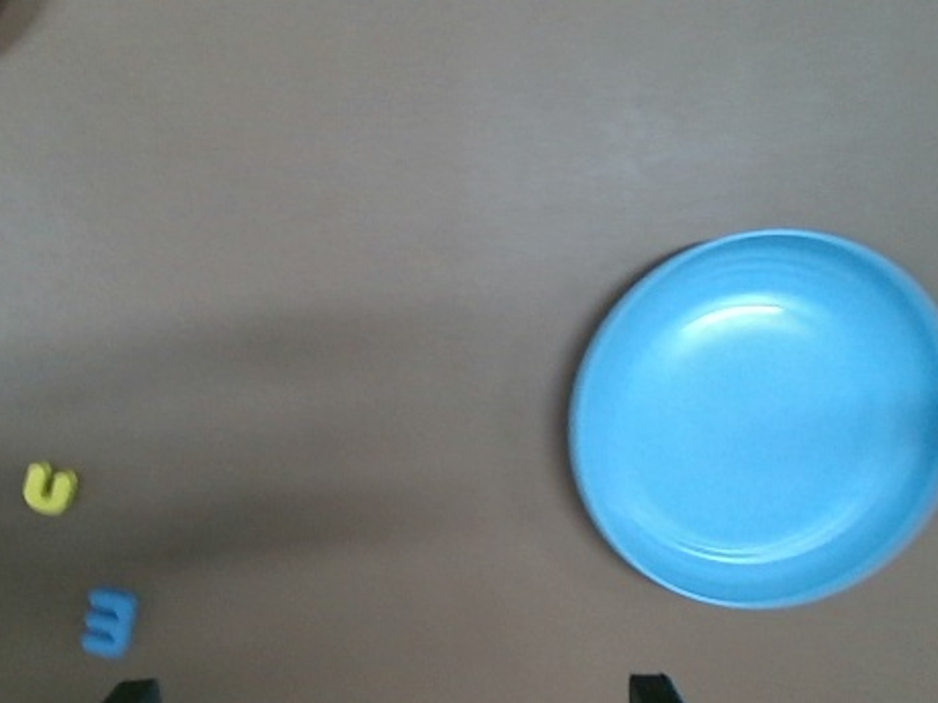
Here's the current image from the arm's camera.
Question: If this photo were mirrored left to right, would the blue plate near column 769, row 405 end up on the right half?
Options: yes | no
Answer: no

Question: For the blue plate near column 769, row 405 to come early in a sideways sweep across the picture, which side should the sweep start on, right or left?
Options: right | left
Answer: right

